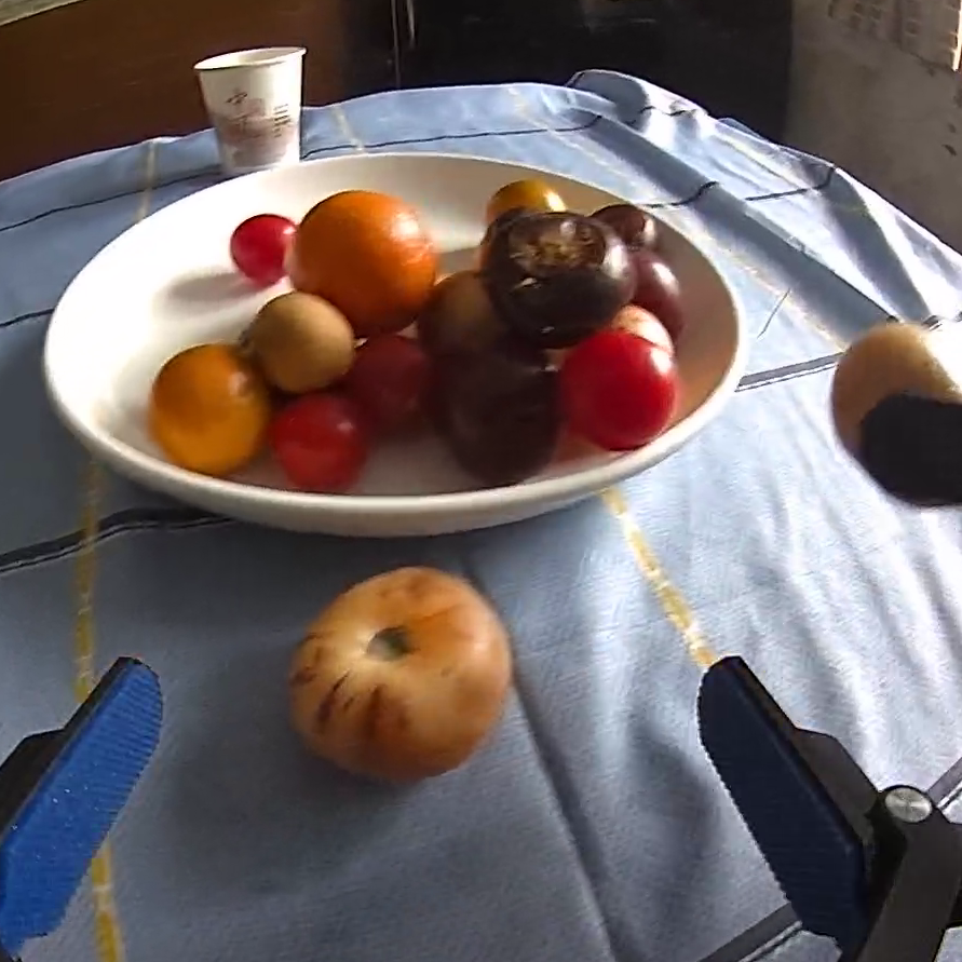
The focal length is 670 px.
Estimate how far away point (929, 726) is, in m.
0.137
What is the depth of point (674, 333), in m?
0.223
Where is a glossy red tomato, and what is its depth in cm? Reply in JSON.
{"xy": [620, 381], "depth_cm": 15.2}
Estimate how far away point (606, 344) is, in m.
0.155
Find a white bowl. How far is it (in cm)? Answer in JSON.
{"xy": [164, 288], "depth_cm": 26.1}
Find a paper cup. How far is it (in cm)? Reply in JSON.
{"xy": [254, 89], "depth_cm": 35.5}
